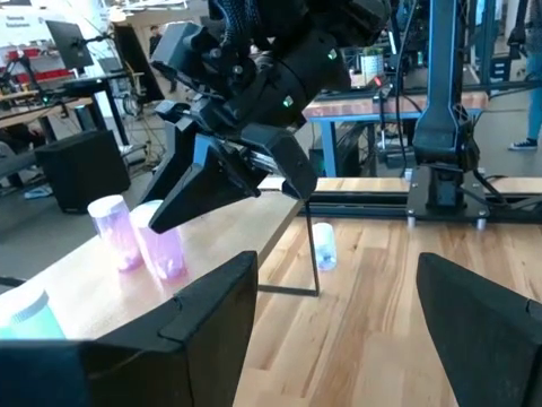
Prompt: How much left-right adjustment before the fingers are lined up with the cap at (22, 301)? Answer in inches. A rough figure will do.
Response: It comes to 6 in left.

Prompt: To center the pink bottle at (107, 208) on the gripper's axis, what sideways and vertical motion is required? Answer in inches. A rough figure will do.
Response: Shift 7 in left and 2 in down.

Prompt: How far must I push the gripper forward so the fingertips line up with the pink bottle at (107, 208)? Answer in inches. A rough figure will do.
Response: 7 in forward.

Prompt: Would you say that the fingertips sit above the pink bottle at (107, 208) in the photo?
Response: No.

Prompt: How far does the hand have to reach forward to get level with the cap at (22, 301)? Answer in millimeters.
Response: 62 mm from the fingertips.

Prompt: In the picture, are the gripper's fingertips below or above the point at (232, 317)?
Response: The gripper's fingertips appear above the point at (232, 317) in the picture.

